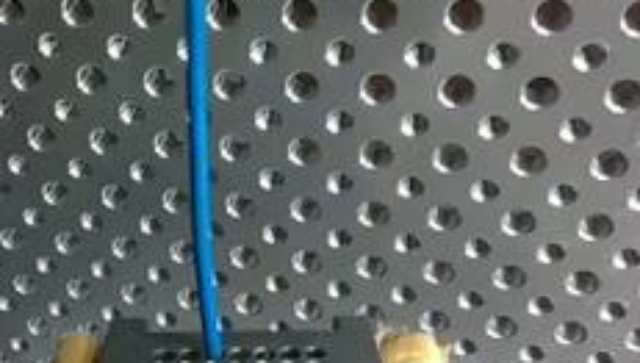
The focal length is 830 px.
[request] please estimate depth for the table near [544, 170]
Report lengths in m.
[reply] 0.232 m
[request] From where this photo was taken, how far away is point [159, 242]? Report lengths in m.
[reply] 0.262 m
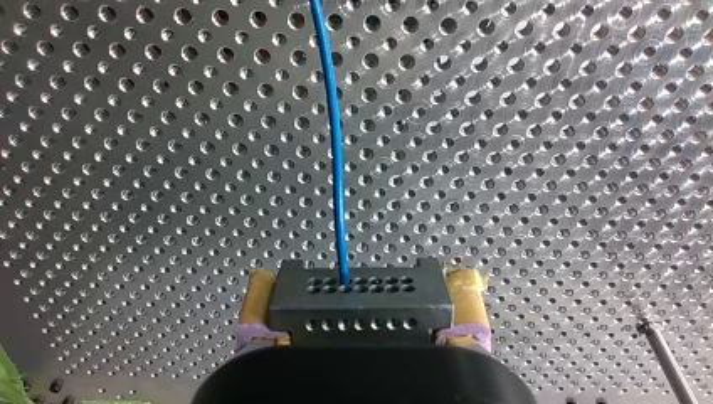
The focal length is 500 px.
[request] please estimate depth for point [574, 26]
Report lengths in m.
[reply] 0.266 m
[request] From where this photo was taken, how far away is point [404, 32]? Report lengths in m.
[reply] 0.271 m
